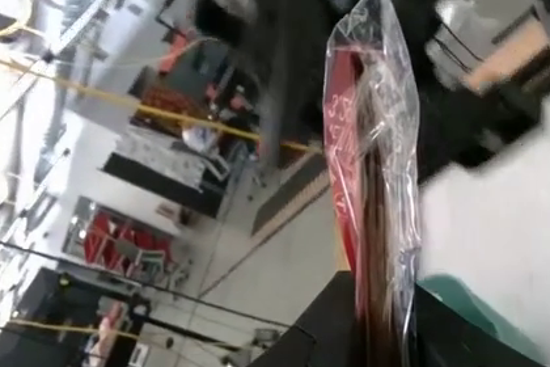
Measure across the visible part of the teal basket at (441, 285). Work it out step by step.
Physical span ≈ 13.5 cm
Opposite edges: (431, 276), (541, 359)
Span in the image = √((541 − 431)² + (359 − 276)²) = 138 px
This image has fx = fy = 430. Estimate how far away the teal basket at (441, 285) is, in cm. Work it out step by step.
Depth = focal length × physical span / span in the image = 430 × 13.5 / 138 = 42.1 cm
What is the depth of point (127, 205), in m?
4.261
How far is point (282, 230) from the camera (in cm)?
391.3
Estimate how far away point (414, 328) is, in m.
0.077
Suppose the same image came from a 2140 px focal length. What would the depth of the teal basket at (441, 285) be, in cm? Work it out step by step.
Depth = focal length × physical span / span in the image = 2140 × 13.5 / 138 = 209.3 cm
